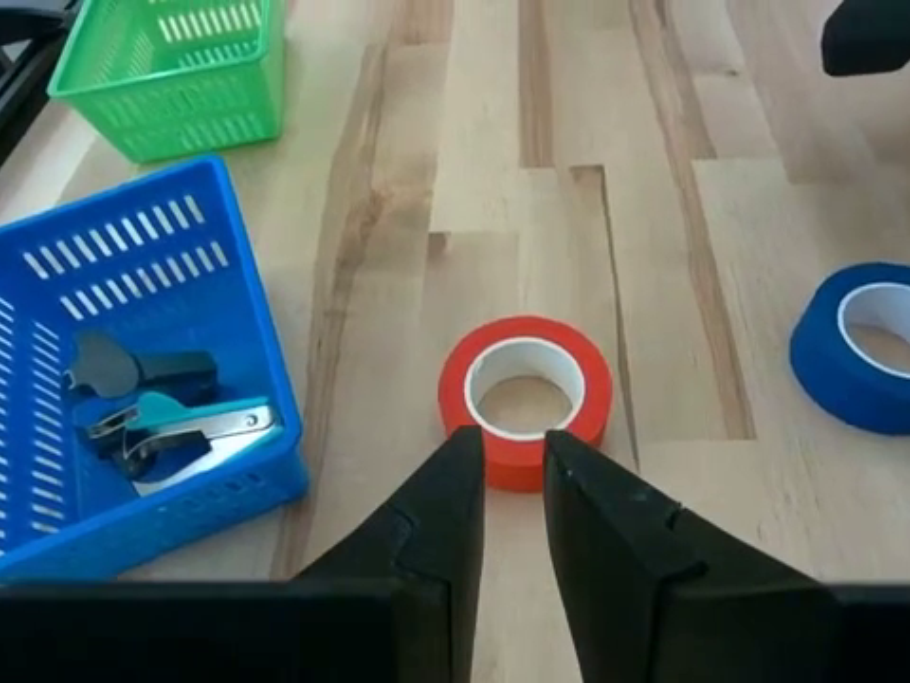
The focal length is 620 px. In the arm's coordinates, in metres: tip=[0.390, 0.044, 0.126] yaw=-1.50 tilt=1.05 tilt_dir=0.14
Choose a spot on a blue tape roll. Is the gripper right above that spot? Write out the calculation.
Blue tape roll: at (891, 342)
Where the gripper would land: (531, 634)
Offset right in the picture: about 0.149 m
Offset up in the picture: about 0.101 m
Picture right, in the arm's axes = (cos(yaw), sin(yaw)) = (cos(-1.50), sin(-1.50)) = (0.071, -0.997)
Picture up, in the arm's axes = (-sin(yaw), cos(yaw)) = (0.997, 0.071)
Move = offset right * picture right + offset up * picture up = 0.149 * (0.071, -0.997) + 0.101 * (0.997, 0.071) = (0.111, -0.141) m
New position = tip + move = (0.390, 0.044) + (0.111, -0.141) = (0.501, -0.097) m
Length of the move = sqrt(0.111^2 + (-0.141)^2) = 0.179 m
Lined up (within 0.02 m)? 0.179 >= 0.02, so no
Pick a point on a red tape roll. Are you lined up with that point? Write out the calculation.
Red tape roll: at (526, 397)
Where the gripper would land: (531, 634)
Offset right in the picture: about 0.004 m
Offset up in the picture: about 0.086 m
Picture right, in the arm's axes = (cos(yaw), sin(yaw)) = (cos(-1.50), sin(-1.50)) = (0.071, -0.997)
Picture up, in the arm's axes = (-sin(yaw), cos(yaw)) = (0.997, 0.071)
Move = offset right * picture right + offset up * picture up = 0.004 * (0.071, -0.997) + 0.086 * (0.997, 0.071) = (0.086, 0.002) m
New position = tip + move = (0.390, 0.044) + (0.086, 0.002) = (0.476, 0.046) m
Length of the move = sqrt(0.086^2 + 0.002^2) = 0.086 m
Lined up (within 0.02 m)? 0.086 >= 0.02, so no
